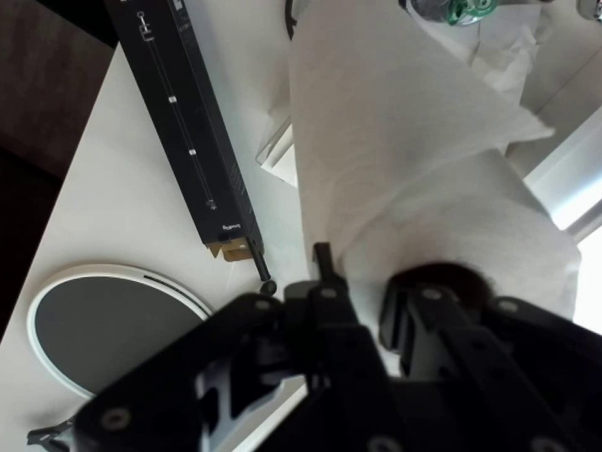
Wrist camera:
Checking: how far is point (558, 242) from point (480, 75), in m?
It comes to 0.591 meters.
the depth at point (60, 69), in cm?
It's about 152.1 centimeters away.
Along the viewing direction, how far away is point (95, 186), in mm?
It's about 813 millimeters away.
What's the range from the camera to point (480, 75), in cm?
Depth: 66.7 centimeters.
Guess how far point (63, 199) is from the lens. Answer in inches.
About 32.7 inches.
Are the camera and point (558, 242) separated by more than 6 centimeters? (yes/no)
Yes.
